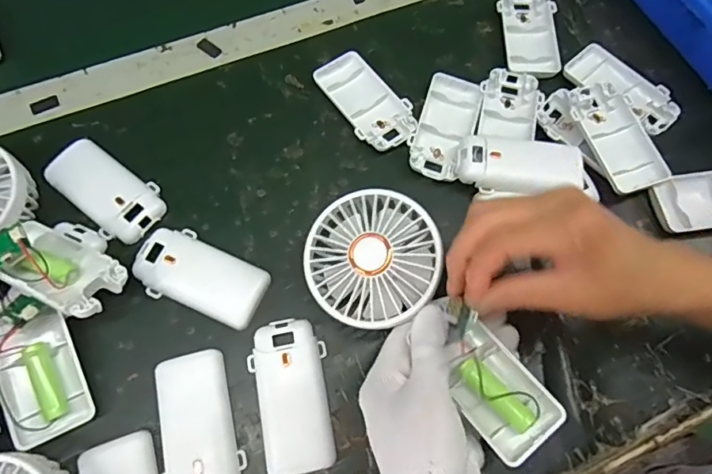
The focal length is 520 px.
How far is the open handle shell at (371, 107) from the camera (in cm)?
42.9
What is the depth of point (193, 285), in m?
0.361
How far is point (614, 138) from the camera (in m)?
0.399
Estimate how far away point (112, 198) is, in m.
0.389
